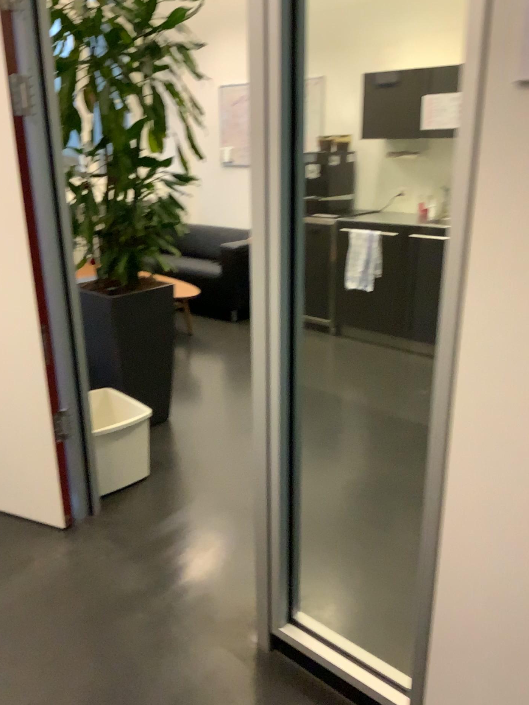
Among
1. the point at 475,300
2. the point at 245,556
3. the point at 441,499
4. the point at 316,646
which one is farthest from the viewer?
the point at 245,556

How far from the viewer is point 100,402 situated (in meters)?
2.78

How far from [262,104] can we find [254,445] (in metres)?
1.90

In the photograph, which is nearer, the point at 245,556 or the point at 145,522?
the point at 245,556

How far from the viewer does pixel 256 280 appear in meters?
1.47

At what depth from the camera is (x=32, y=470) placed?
7.71ft

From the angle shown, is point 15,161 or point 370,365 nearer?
point 15,161

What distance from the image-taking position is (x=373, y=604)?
1.95m

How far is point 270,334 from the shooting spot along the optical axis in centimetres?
147

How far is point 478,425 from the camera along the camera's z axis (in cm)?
116

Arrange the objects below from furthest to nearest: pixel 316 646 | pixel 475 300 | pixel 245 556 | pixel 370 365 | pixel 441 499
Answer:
pixel 370 365 > pixel 245 556 > pixel 316 646 > pixel 441 499 > pixel 475 300

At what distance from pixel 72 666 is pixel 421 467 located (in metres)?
1.64

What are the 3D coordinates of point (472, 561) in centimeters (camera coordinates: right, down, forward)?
(42, 42, 124)

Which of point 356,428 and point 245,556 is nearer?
point 245,556

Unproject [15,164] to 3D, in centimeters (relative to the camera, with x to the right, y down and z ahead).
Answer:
(-80, -61, 194)

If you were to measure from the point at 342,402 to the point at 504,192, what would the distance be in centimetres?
248

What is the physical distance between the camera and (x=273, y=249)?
1.38m

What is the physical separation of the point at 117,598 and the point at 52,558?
34 centimetres

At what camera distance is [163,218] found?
2785 mm

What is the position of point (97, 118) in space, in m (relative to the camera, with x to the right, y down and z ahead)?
(-0.73, -1.02, 2.62)

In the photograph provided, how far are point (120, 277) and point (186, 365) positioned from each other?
131 cm

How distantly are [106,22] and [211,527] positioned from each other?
6.97 feet

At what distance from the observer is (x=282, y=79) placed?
1.27 metres
